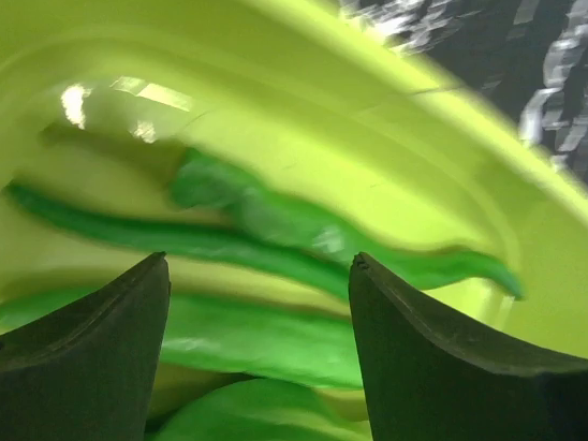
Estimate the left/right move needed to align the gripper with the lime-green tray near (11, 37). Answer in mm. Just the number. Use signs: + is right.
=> -72
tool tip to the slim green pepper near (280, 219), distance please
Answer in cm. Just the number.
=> 5.4
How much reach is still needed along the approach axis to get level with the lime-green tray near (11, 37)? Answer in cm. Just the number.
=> 4.3
